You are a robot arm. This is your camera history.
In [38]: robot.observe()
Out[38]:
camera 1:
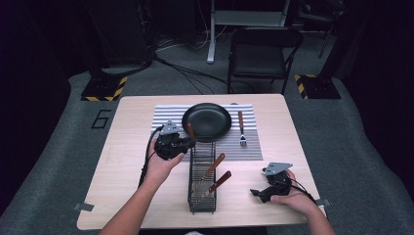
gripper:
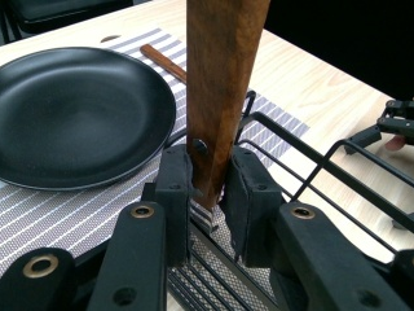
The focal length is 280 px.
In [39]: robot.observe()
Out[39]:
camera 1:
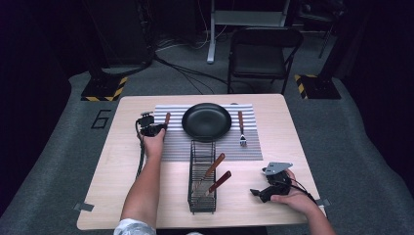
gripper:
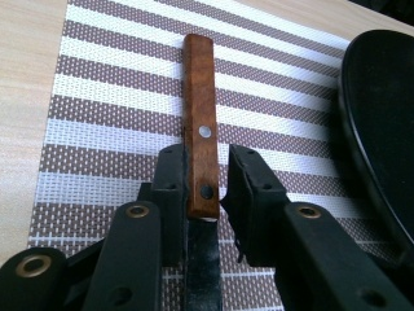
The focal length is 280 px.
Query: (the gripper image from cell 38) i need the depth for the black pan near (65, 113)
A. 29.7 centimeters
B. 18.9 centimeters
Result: A
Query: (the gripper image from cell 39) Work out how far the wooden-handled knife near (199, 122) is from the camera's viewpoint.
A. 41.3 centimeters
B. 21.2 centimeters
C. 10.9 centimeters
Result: C
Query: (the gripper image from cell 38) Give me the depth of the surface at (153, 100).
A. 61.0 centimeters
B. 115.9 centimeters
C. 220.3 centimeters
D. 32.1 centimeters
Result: D
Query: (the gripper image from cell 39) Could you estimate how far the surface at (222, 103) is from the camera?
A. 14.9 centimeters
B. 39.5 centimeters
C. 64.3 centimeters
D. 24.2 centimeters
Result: A
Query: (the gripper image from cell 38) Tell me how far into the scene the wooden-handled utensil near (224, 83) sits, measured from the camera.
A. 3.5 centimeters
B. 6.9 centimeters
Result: B
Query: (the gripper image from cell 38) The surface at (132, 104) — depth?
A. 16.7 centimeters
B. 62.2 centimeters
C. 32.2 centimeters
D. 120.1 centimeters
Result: C
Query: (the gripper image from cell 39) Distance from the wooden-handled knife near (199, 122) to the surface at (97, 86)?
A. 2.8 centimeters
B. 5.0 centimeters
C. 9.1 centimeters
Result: B
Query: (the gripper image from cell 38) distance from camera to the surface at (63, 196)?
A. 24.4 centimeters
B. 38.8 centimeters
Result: A
